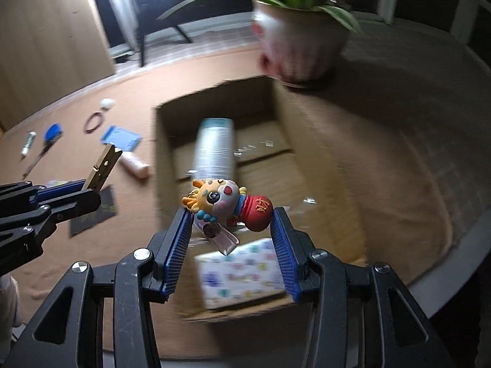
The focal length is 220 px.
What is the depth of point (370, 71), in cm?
37.1
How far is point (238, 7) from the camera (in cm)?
53.7
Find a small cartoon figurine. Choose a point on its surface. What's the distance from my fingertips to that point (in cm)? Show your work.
Where the fingertips would meet: at (231, 216), depth ~ 12.9 cm
Small cartoon figurine: at (218, 201), depth ~ 11.0 cm
Ahead = object depth - fingertip depth = 11.0 - 12.9 = -1.9 cm
Right of the fingertips ~ -0.7 cm
Down from the fingertips ~ -1.4 cm
Distance = sqrt(ahead**2 + right**2 + down**2) = sqrt((-1.9)**2 + (-0.7)**2 + (-1.4)**2) = 2.5 cm
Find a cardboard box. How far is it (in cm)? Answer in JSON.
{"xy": [282, 162], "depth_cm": 27.0}
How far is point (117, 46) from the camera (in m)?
0.55
